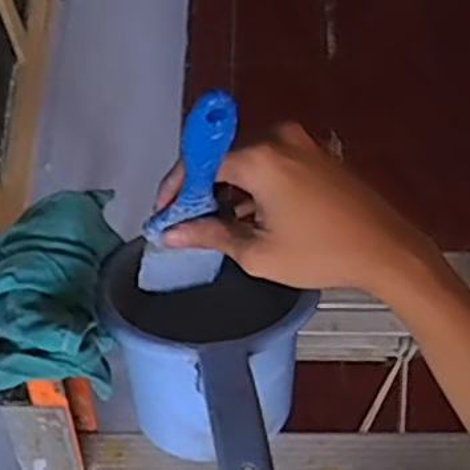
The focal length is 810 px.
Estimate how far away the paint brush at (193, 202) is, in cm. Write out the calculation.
Opposite edges: (205, 92), (183, 289)
Physical size parallel to the image plane ≈ 10.5 cm
Size in the image = sqrt((205 - 183)^2 + (289 - 92)^2) = 198 px
Distance = focal length * physical size / size in the image = 810 * 10.5 / 198 = 43.0 cm
